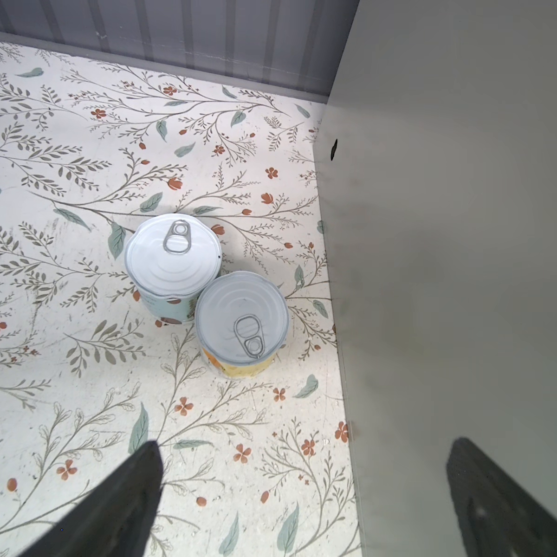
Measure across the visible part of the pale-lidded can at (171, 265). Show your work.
Real size: about 7.1 cm
Edges: (129, 241), (206, 285)
Size in the image = sqrt((206 - 129)^2 + (285 - 241)^2) = 89 px
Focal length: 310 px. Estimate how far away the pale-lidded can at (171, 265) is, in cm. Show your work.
Distance from the camera = focal length * real size / size in the image = 310 * 7.1 / 89 = 24.7 cm
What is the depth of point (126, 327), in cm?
28.4
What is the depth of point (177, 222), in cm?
27.2
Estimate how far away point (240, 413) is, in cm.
27.7
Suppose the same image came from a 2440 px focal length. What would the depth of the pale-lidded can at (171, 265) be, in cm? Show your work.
Distance from the camera = focal length * real size / size in the image = 2440 * 7.1 / 89 = 194.7 cm
